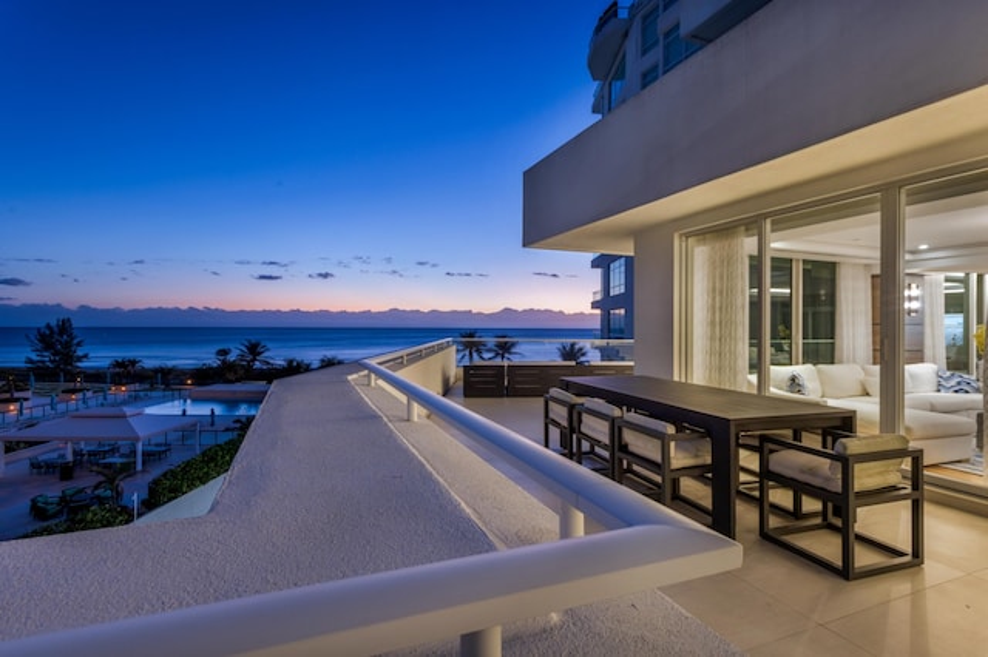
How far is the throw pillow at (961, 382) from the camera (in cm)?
416.8
